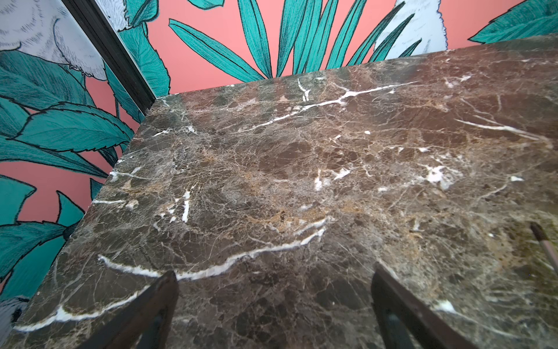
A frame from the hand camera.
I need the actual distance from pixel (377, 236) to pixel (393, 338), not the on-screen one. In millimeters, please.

Roughly 97 mm.

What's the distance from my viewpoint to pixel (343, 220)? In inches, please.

Somewhere near 7.1 in.

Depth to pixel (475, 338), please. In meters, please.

About 0.123 m.

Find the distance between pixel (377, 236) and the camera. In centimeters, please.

Estimated at 16.8 cm.

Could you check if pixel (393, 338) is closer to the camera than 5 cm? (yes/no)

no

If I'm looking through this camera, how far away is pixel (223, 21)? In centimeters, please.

Estimated at 33.0 cm.

